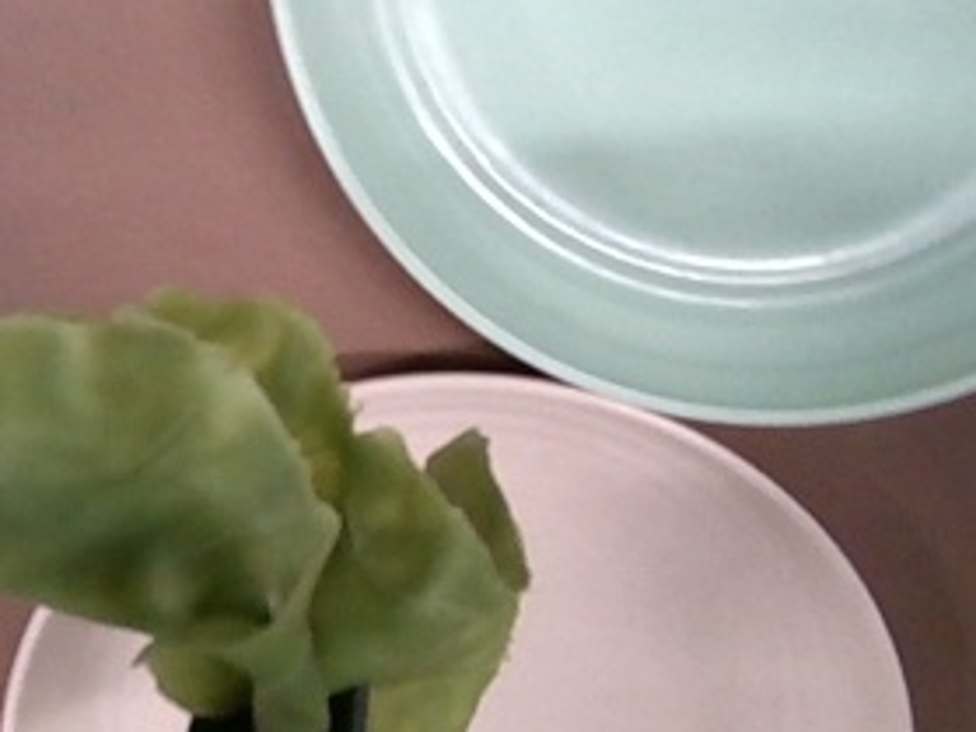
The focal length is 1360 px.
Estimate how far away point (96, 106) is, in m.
0.28
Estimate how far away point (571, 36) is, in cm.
27.0
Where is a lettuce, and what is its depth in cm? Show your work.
Position in the image: (159, 467)
Endpoints: (17, 593), (192, 294)
Span in the image = sqrt((192 - 17)^2 + (593 - 294)^2) = 346 px
Actual span ≈ 3.4 cm
Depth = focal length * actual span / span in the image = 1360 * 3.4 / 346 = 13.4 cm
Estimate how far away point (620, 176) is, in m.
0.28
